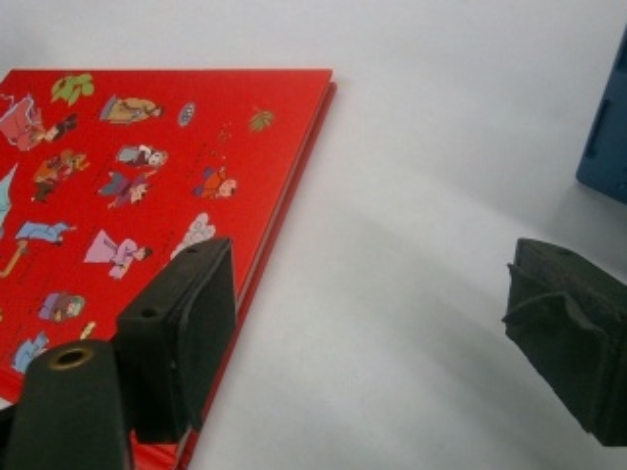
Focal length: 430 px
Give me the range from the camera to the book at (114, 187). (in cm) Reply in plain English.
=> In camera coordinates, the book at (114, 187) has a depth of 20.8 cm.
camera to the spot at (136, 22) distance pls
(in cm) Reply in plain English.
=> The spot at (136, 22) is at a depth of 29.0 cm.
whats closer to the camera the spot at (122, 96) or the spot at (265, 169)
Reply in plain English.
=> Looking at the spot at (122, 96) and the spot at (265, 169), what sits nearer the lens is the spot at (265, 169).
What's the camera depth reading for the spot at (159, 179)? (in cm) Reply in plain English.
=> In camera coordinates, the spot at (159, 179) has a depth of 20.1 cm.
how far is the spot at (63, 302) from the book at (114, 187) in real life
(in cm) Reply in plain English.
=> The vector from the book at (114, 187) to the spot at (63, 302) has a length of 5.8 cm.
Need depth of the spot at (385, 57) from the camera. (in cm) Reply in plain English.
=> The spot at (385, 57) lies at roughly 20.0 cm from the camera.
